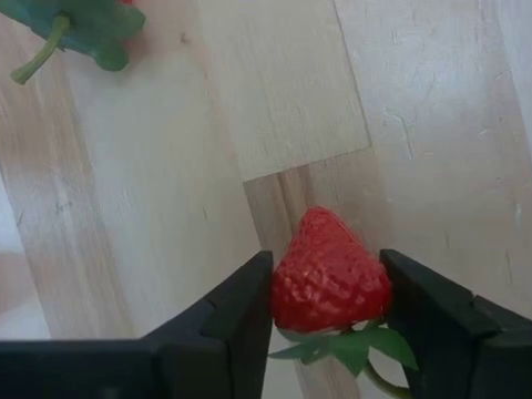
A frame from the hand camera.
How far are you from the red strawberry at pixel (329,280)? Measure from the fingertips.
0.9 in
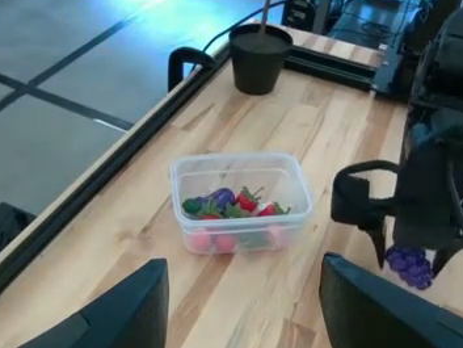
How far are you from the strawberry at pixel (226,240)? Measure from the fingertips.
17.1 in
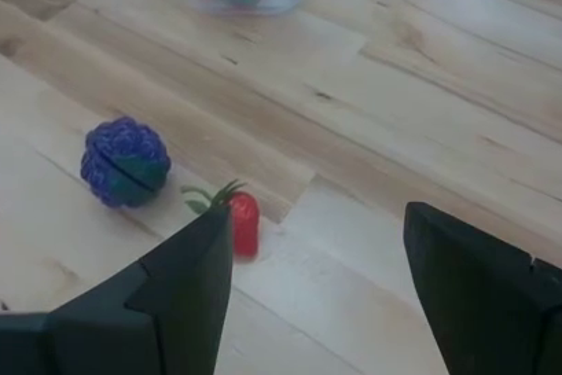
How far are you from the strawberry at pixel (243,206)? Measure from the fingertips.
5.4 in
